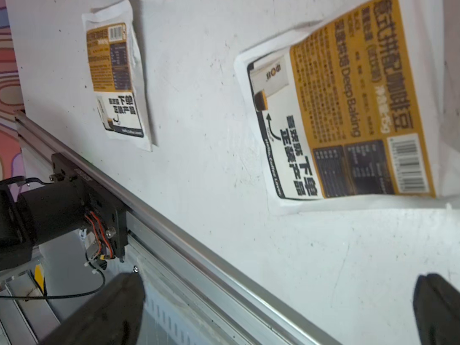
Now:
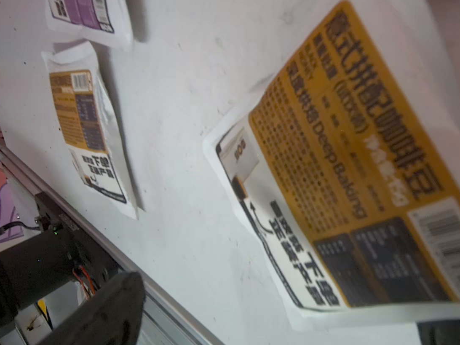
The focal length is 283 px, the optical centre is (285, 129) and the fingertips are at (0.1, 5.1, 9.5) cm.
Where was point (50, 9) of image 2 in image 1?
out of view
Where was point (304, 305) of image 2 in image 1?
[286, 196]
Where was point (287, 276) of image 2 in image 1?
[280, 173]
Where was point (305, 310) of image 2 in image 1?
[285, 199]
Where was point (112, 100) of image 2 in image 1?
[140, 48]
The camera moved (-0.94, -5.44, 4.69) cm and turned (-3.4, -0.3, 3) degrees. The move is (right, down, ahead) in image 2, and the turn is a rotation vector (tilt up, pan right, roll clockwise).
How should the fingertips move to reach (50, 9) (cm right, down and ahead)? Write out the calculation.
Match in image 1: out of view, so can't triangulate
Depth ≈ 21.0 cm
Right of the camera ≈ -17.5 cm
Down from the camera ≈ -8.3 cm
Offset = (right, down, depth) − fingertips = (-17.5, -8.3, 21.0) − (0.1, 5.1, 9.5) = (-17.6, -13.4, 11.5) cm
Would closing now pinch that exact spot? no
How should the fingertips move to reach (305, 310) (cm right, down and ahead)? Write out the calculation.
Match in image 1: (285, 199)
Lens distortion: small
Without the rotation = (285, 199) rotated by (3.4, 0.3, -3) degrees = (290, 181)
Shift in y = 181 − 310 = -129 px
Pixels from centre = 181 − 129 = 52 px
Depth = (focal length × move down − pixels from centre × move ahead) / shift = (283 × (-5.44) − 52 × 4.69) / (-129) = (-1539.52 − 243.88) / (-129) = -1783.4 / (-129) = 13.8 cm
Right of the camera ≈ 0.9 cm
Down from the camera ≈ 8.2 cm
Offset = (right, down, depth) − fingertips = (0.9, 8.2, 13.8) − (0.1, 5.1, 9.5) = (0.8, 3.1, 4.3) cm
Would closing now pinch that exact spot? no
